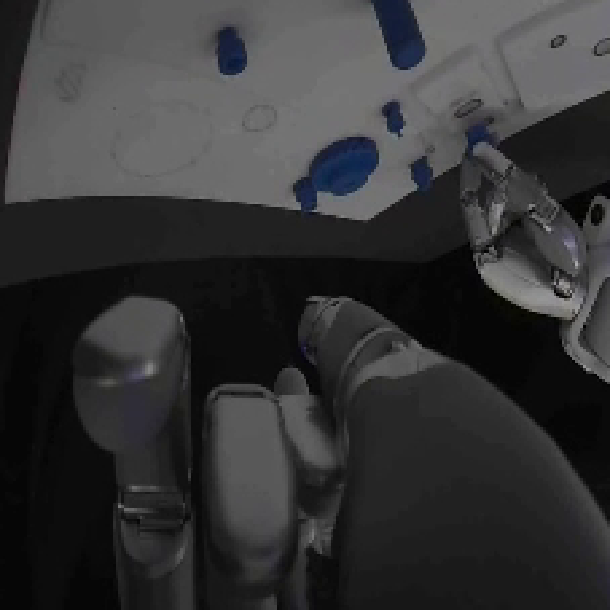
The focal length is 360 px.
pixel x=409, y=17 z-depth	140 millimeters
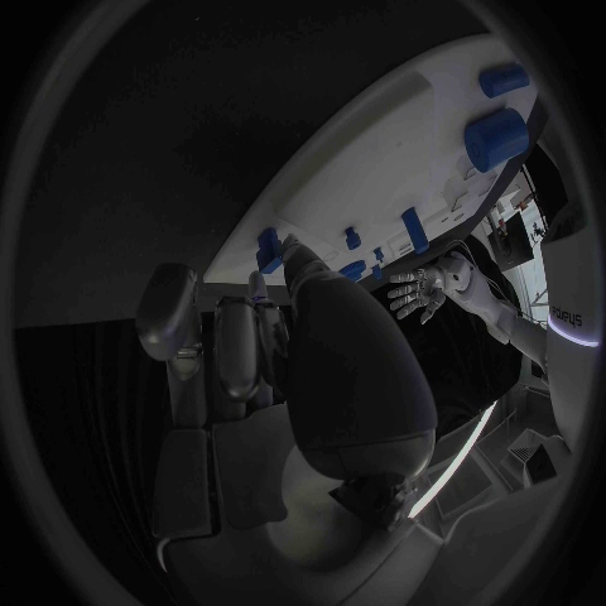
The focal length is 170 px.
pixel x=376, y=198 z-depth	116 millimeters
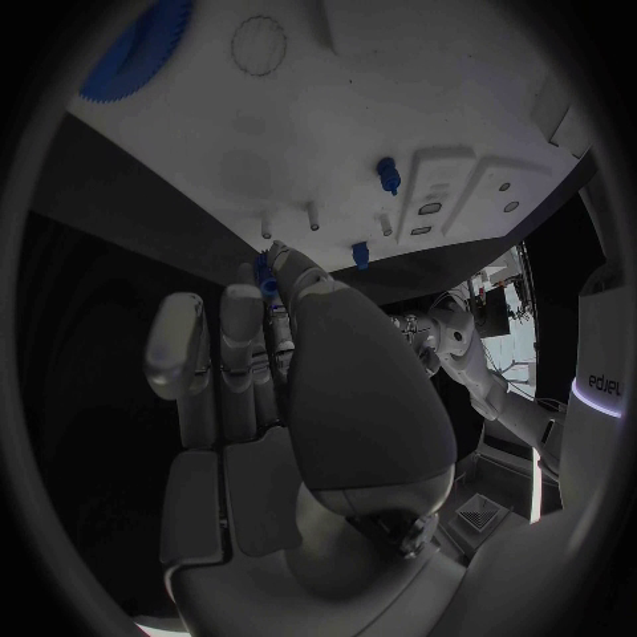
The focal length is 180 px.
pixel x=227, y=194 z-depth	111 millimeters
